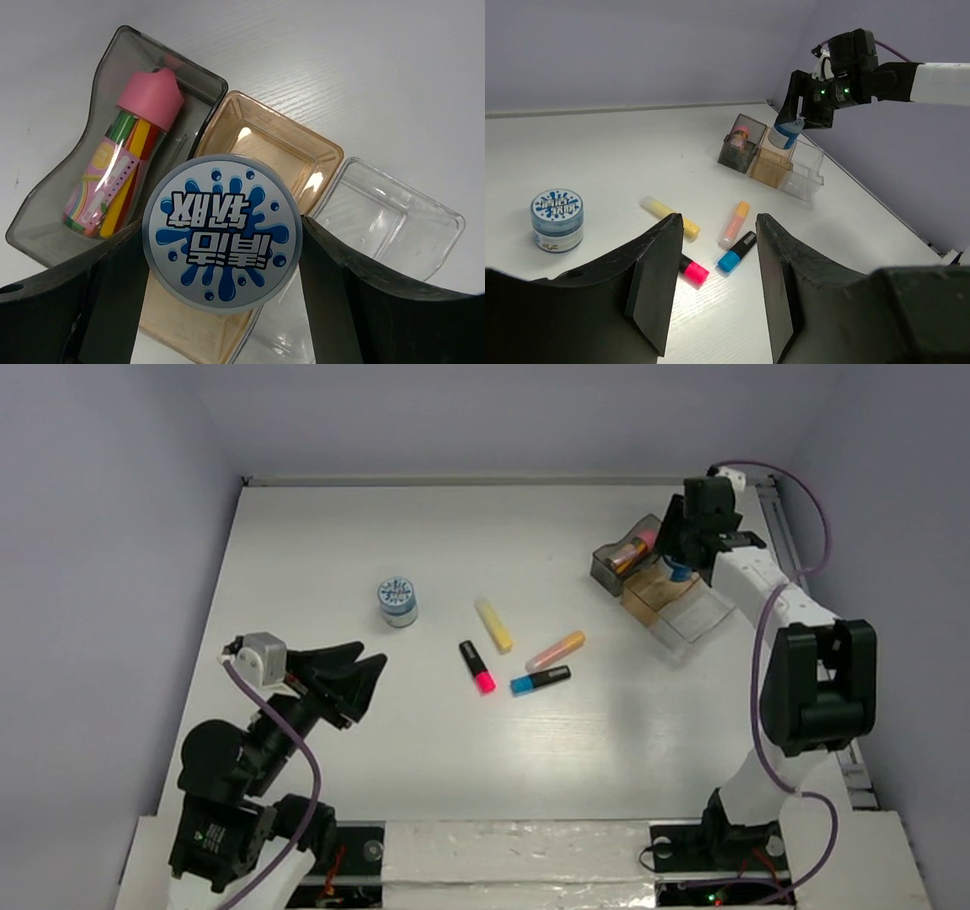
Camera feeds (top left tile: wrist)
(1) Please tell me the depth of the small round blue-and-white roll @ (222, 230) as seen from the camera. (in cm) Tell me briefly.
Solution: 12.9 cm or so.
(2) Could you work out the distance between the pink cap @ (152, 98) and the smoky grey tray @ (46, 197)? (in cm) Tell me briefly.
Solution: Roughly 9.7 cm in a straight line.
(3) Compute the depth difference, the amber-tan tray @ (302, 142) minus point (357, 268). (in cm) Tell me briefly.
Solution: Something like 11.8 cm.
(4) Is point (382, 326) less than 10 cm from the camera? (Y/N)
Solution: Y
(5) From this vantage point, how far off is point (458, 242)? (in cm) Tell me briefly.
Solution: Roughly 25.9 cm from the viewpoint.
(6) Depth of the smoky grey tray @ (46, 197) from the viewer? (in cm) Tell me briefly.
Solution: 21.9 cm.
(7) Which of these two is further from the camera: point (332, 198), the pink cap @ (152, 98)? Tell me briefly.
Solution: Point (332, 198) is further away.
